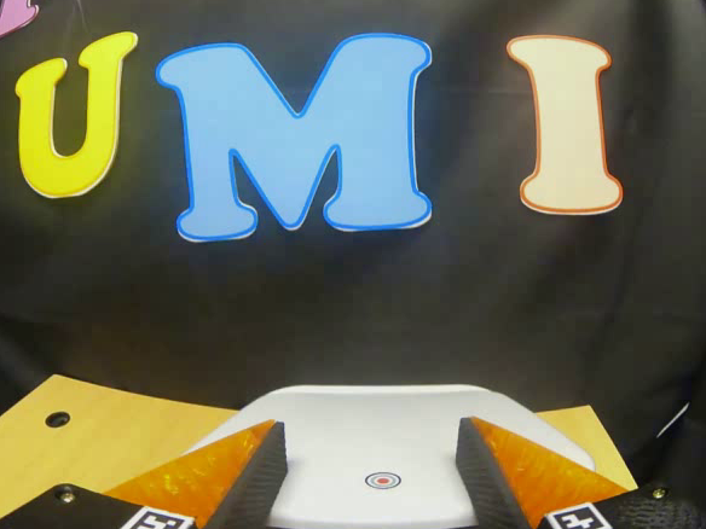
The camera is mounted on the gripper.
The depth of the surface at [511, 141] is 43.8cm.
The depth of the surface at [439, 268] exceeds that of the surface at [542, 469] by 40.4cm.
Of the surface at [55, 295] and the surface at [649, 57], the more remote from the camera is the surface at [55, 295].
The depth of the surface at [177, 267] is 52.0cm.
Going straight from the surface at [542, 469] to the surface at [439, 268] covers 41.3cm.
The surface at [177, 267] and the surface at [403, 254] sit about 32.3cm from each other.
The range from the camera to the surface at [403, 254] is 49.6cm.
